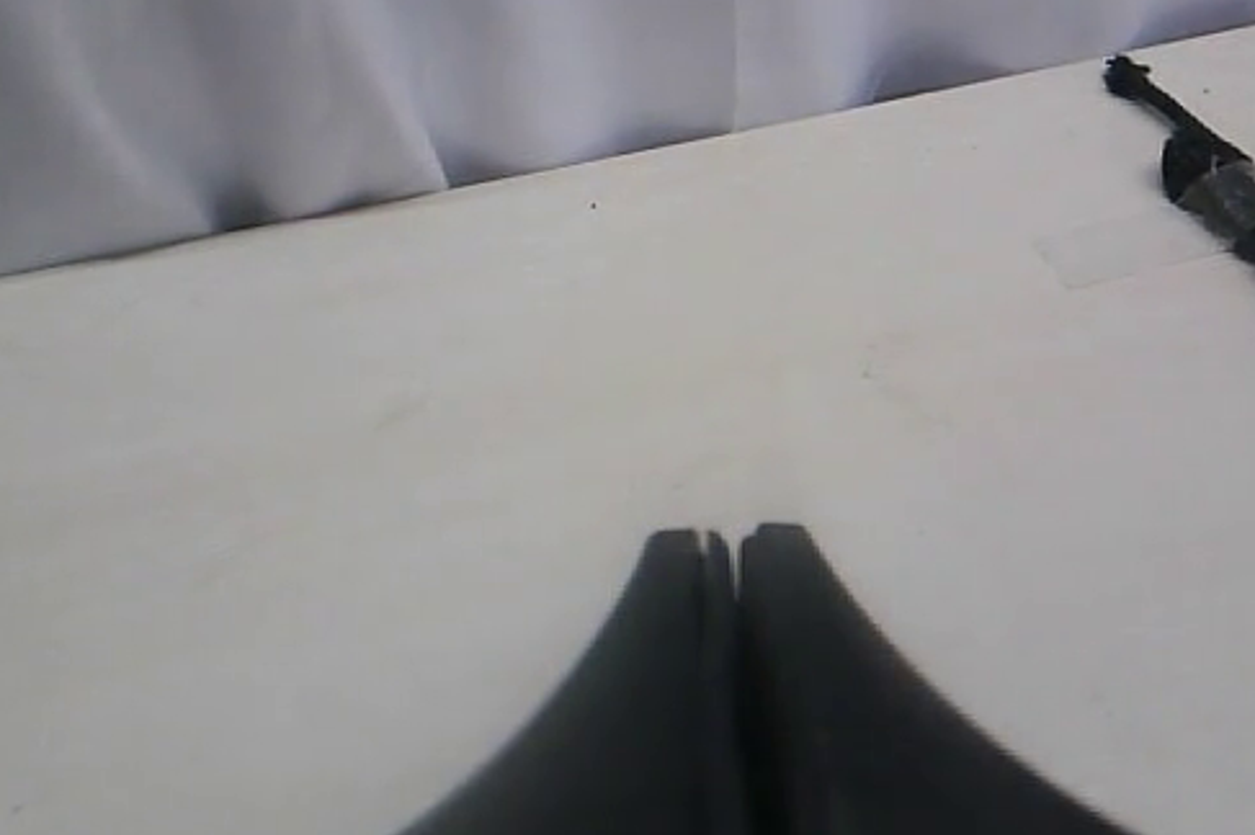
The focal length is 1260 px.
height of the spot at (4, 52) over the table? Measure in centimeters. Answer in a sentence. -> Measured up from the table, the spot at (4, 52) is at 11.1 cm.
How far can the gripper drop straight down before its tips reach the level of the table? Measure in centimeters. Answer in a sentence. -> To bring its tips level with the table, the hand must descend 25.0 cm.
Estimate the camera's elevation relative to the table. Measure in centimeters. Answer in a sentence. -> The camera is 36.0 cm above the table.
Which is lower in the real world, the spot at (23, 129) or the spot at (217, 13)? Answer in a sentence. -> The one that's lower is the spot at (23, 129).
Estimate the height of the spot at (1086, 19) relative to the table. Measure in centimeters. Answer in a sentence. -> Measured up from the table, the spot at (1086, 19) is at 1.7 cm.
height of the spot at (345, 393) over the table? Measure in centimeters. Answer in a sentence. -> Measured up from the table, the spot at (345, 393) is at 0.0 cm.
